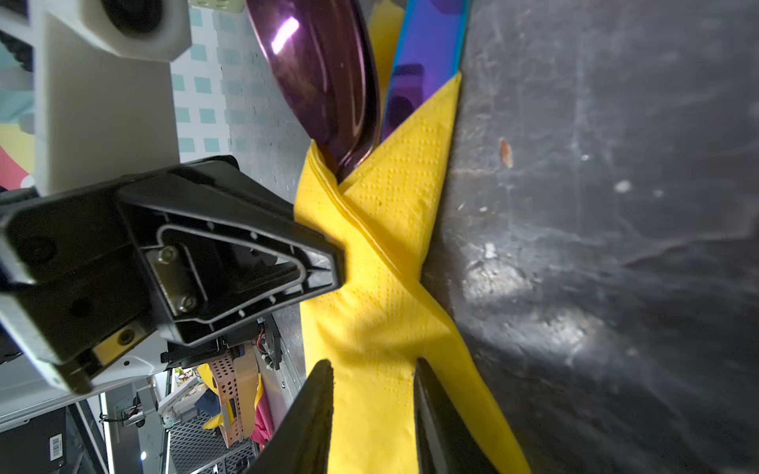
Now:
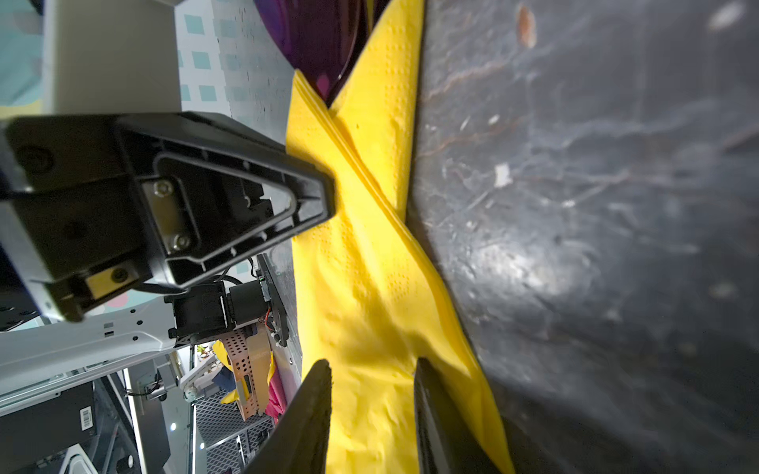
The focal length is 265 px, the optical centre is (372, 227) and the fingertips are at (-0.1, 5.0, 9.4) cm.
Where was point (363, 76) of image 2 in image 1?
[391, 161]
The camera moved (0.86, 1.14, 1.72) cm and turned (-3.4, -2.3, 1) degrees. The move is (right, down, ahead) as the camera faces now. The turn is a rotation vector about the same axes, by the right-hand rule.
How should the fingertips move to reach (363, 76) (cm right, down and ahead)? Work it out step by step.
Same point in image 1: (391, 161)
Lens distortion: small
With the camera's turn undone = (391, 161) rotated by (3.4, 2.3, -1) degrees = (401, 143)
Shift in y = 143 - 76 = 67 px
Pixels from centre = 143 - 227 = -84 px
Depth = (focal length · move down - pixels from centre · move ahead) / shift = (265 · 1.14 - (-84) · 1.72) / 67 = (302.1 - (-144.48)) / 67 = 446.58 / 67 = 6.7 cm
Right of the camera ≈ -0.2 cm
Down from the camera ≈ -3.6 cm
Offset = (right, down, depth) - fingertips = (-0.2, -3.6, 6.7) - (-0.1, 5.0, 9.4) = (-0.1, -8.6, -2.7) cm
Between the fingers? no
